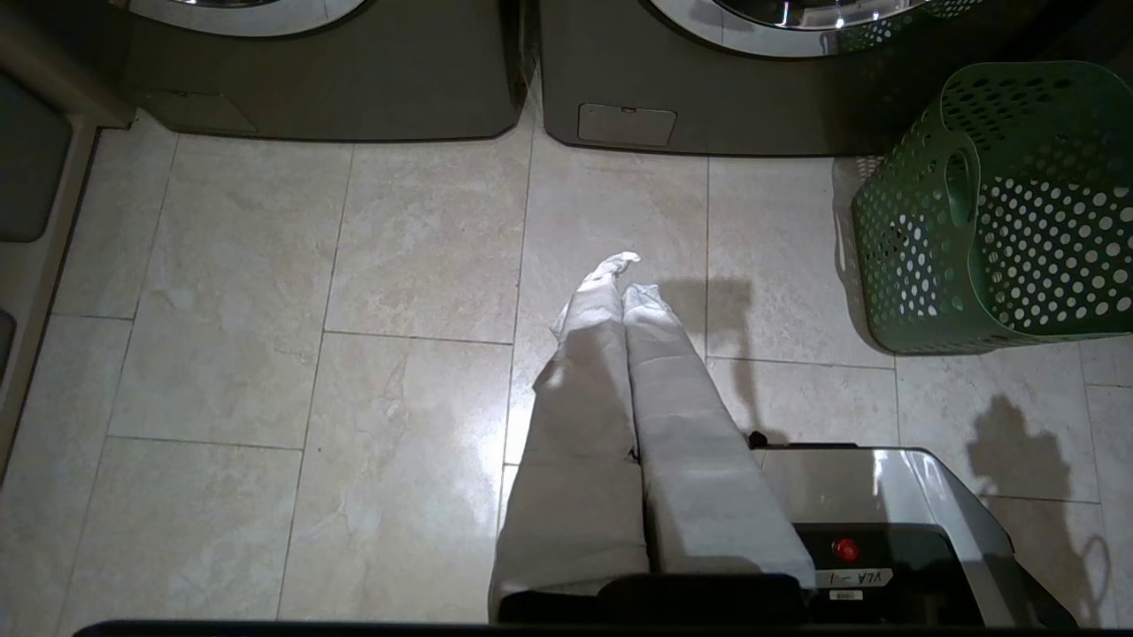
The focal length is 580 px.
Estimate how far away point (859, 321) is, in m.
1.04
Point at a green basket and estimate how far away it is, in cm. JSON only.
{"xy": [993, 206], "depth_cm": 101.9}
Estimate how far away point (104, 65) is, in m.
0.91
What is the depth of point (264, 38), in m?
0.82
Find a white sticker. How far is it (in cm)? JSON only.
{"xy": [843, 595], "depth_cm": 70.1}
